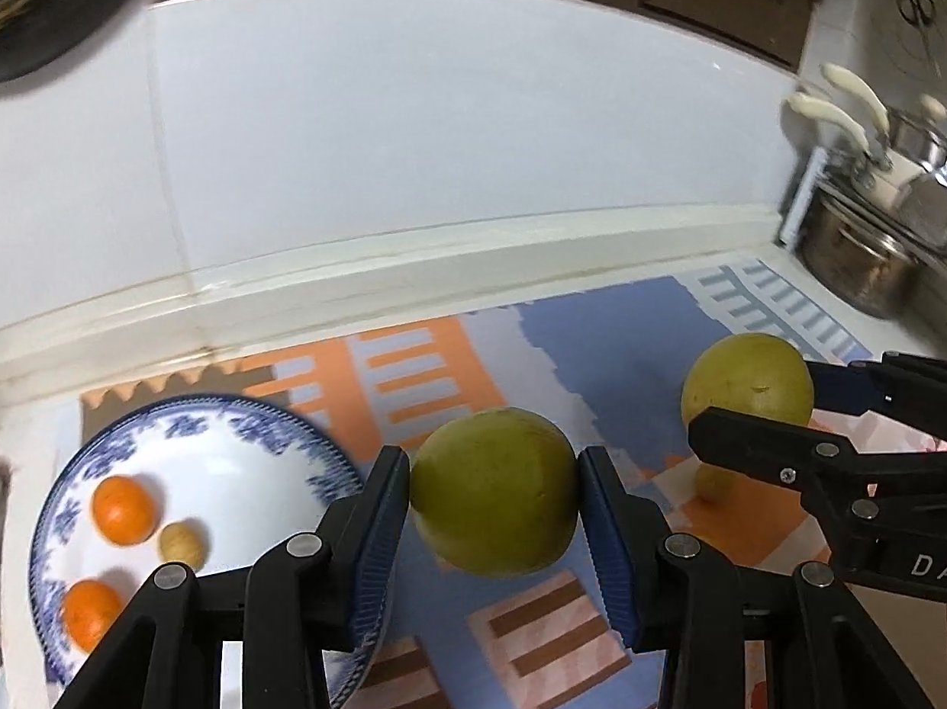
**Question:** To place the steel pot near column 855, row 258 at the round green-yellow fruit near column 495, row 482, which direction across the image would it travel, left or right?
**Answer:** Left

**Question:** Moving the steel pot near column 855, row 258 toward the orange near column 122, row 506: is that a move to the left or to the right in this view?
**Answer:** Left

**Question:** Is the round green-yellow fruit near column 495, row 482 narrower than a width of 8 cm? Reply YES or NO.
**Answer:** YES

